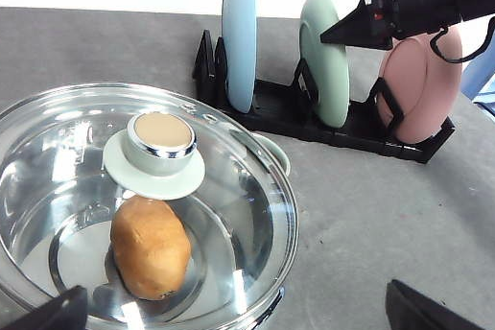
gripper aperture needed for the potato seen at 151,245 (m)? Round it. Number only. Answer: 0.06
